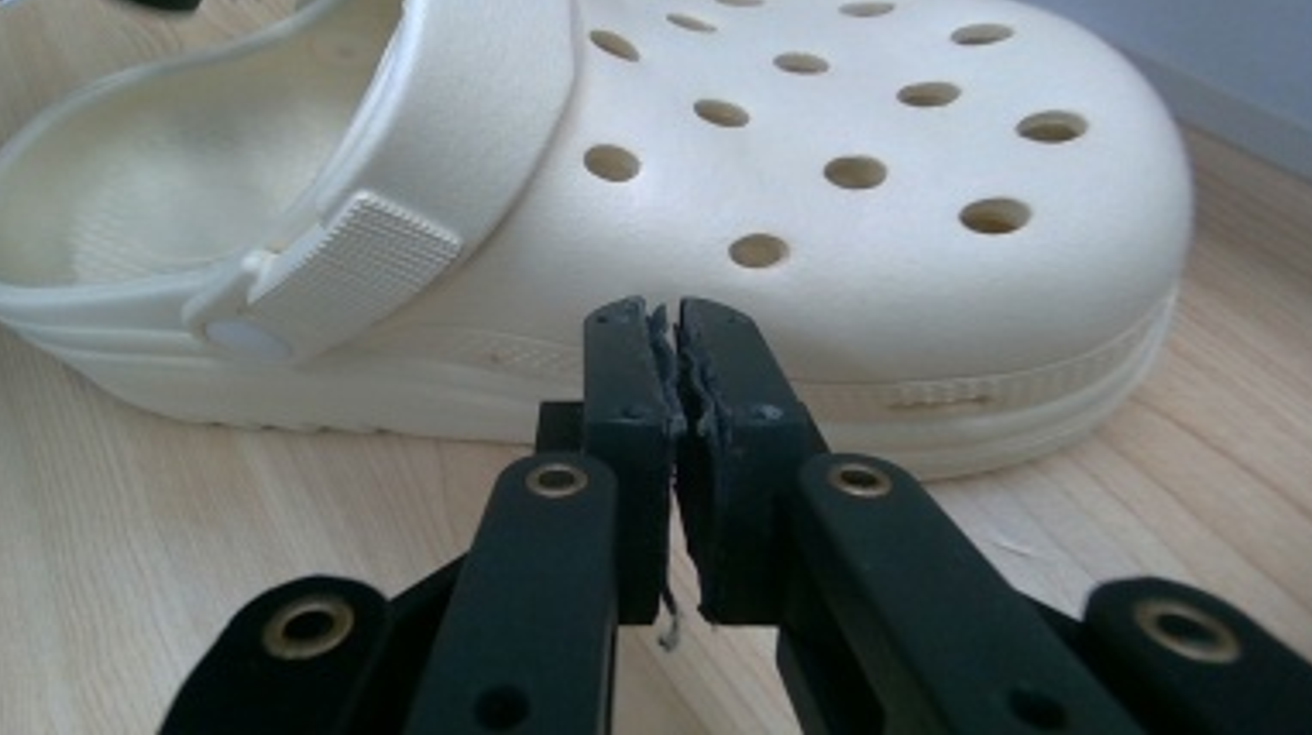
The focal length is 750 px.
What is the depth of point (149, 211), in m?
0.19
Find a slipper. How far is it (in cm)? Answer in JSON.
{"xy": [307, 228], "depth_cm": 11.0}
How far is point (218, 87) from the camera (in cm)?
18.7
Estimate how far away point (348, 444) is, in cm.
18.7
